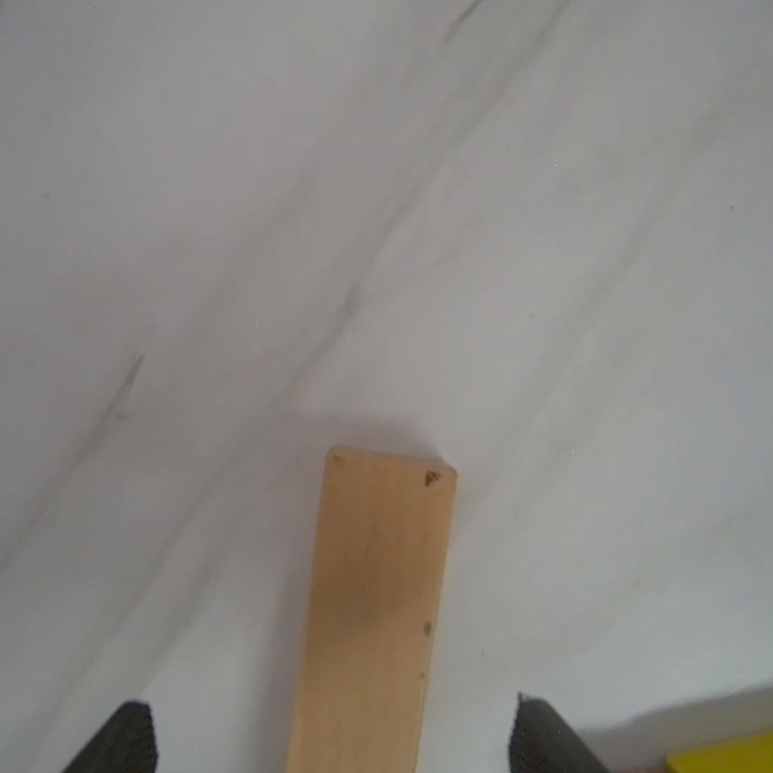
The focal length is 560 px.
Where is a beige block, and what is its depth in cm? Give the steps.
Location: (367, 668)
Opposite edges: (300, 657), (429, 675)
Apparent size = sqrt((429 - 300)^2 + (675 - 657)^2) = 130 px
Physical size ≈ 2.9 cm
Distance from the camera = focal length * physical size / apparent size = 560 * 2.9 / 130 = 12.5 cm
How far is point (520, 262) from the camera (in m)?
0.134
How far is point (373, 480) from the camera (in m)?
0.125
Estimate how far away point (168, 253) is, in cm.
13.8
